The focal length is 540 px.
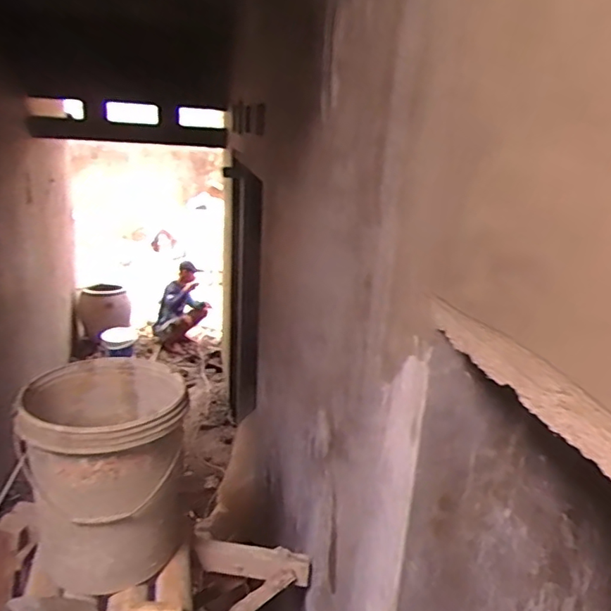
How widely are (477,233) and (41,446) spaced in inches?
33.31

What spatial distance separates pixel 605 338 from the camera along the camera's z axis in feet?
1.202

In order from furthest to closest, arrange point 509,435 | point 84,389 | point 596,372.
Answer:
point 84,389
point 509,435
point 596,372

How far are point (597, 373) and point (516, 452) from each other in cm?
37.6

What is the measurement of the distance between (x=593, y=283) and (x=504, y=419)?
338mm

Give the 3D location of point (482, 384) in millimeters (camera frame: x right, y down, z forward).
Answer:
(216, 97, 654)

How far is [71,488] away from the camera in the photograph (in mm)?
996

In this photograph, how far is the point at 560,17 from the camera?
0.407 metres

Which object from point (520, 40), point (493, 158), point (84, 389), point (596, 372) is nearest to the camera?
point (596, 372)

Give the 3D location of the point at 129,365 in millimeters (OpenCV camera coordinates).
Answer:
(-410, 140, 1269)

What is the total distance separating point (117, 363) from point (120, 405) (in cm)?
11.7

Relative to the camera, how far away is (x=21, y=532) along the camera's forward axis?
1.324 m

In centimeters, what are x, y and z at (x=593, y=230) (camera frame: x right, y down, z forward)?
(20.9, -5.4, 38.7)

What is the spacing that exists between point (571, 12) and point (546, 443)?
1.733ft

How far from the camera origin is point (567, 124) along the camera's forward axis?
0.409 metres

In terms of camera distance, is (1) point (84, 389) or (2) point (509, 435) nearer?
(2) point (509, 435)

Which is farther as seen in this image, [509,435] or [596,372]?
[509,435]

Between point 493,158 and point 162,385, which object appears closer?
point 493,158

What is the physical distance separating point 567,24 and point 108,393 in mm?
1166

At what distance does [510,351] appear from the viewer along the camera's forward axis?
1.548ft

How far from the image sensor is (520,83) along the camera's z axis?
17.97 inches

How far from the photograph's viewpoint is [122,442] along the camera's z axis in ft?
3.258

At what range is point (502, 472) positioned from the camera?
71.7 cm
